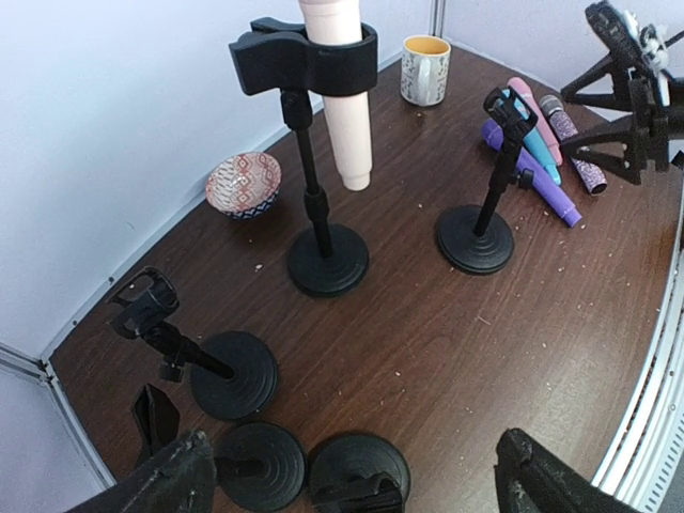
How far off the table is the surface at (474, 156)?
0.0 in
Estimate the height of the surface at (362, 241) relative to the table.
0.6 in
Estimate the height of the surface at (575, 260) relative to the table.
0.0 in
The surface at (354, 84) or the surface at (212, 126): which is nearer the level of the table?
The surface at (212, 126)
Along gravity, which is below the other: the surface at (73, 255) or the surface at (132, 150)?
The surface at (73, 255)
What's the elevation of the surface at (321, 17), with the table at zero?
13.5 in
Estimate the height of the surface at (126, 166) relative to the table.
4.9 in
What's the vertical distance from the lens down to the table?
16.7 in
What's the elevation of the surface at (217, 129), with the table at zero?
2.9 in
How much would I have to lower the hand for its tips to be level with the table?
12.5 in
